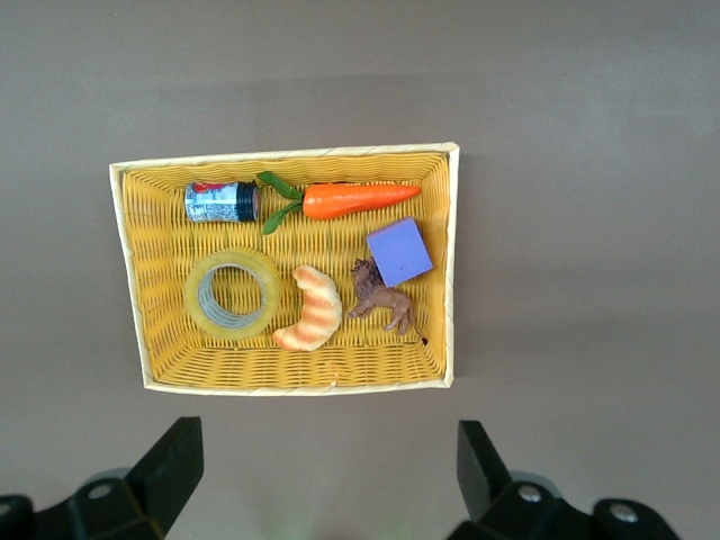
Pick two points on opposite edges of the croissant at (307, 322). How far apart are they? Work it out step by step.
Real size ~ 10.2 cm
Edge pixels: (299, 350), (323, 275)
Size in the image = sqrt((323 - 299)**2 + (350 - 275)**2) = 79 px
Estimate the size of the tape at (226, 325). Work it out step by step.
Real size ~ 11.3 cm
Edge pixels: (185, 293), (279, 293)
Size in the image = 279 - 185 = 94 px
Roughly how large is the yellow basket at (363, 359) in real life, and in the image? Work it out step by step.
Real size ~ 38.4 cm
Edge pixels: (128, 282), (452, 265)
Size in the image = sqrt((452 - 128)**2 + (282 - 265)**2) = 324 px
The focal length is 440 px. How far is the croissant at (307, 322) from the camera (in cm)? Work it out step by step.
Distance = focal length * real size / size in the image = 440 * 10.2 / 79 = 56.8 cm
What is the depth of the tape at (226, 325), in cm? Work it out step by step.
Distance = focal length * real size / size in the image = 440 * 11.3 / 94 = 52.9 cm
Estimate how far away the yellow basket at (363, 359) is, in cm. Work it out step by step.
Distance = focal length * real size / size in the image = 440 * 38.4 / 324 = 52.1 cm
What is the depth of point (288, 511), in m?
0.651
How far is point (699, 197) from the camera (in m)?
0.548
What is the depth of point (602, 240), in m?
0.560
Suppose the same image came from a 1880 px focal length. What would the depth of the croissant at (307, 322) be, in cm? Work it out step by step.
Distance = focal length * real size / size in the image = 1880 * 10.2 / 79 = 242.7 cm
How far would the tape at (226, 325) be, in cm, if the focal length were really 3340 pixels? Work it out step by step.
Distance = focal length * real size / size in the image = 3340 * 11.3 / 94 = 401.5 cm
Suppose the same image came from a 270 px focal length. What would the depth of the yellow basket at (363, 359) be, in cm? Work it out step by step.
Distance = focal length * real size / size in the image = 270 * 38.4 / 324 = 32.0 cm
